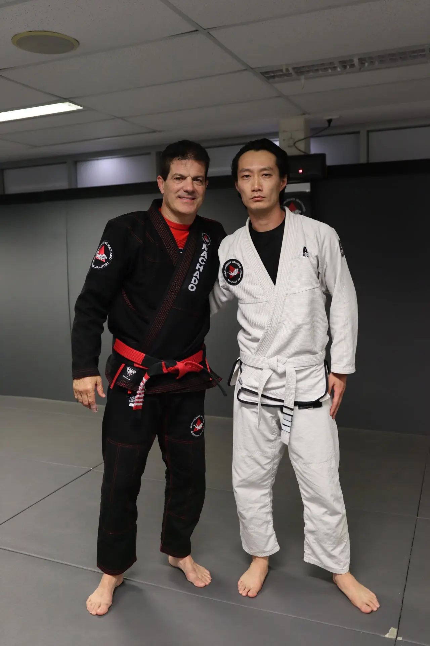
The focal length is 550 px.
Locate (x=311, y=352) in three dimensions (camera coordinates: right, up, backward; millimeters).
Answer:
(338, -102, -1943)

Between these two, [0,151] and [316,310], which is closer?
[316,310]

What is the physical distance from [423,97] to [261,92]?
956 mm

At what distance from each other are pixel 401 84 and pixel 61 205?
2883mm

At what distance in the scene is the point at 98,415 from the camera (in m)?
4.39

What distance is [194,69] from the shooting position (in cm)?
262

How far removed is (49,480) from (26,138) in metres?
2.46

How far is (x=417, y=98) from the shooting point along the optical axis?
10.5ft

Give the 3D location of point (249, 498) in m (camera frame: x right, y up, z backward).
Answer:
(0.12, -0.64, -2.03)

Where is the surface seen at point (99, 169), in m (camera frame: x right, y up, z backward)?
(-0.98, 1.31, -4.73)

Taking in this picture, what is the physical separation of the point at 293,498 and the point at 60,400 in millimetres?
2722

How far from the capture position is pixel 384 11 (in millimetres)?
2059

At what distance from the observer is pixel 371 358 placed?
12.6ft

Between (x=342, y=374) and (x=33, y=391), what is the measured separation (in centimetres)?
371

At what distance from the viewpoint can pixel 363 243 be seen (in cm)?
380

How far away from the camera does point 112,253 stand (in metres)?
1.87

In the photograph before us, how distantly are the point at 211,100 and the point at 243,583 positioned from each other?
2.48 meters

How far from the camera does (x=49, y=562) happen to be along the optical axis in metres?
2.25

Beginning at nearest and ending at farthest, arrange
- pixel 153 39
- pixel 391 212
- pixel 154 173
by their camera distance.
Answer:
pixel 153 39 → pixel 391 212 → pixel 154 173

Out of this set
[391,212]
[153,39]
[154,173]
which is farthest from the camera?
[154,173]

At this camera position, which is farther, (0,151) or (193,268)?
(0,151)

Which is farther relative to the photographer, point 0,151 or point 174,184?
point 0,151

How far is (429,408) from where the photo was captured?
3.77 metres
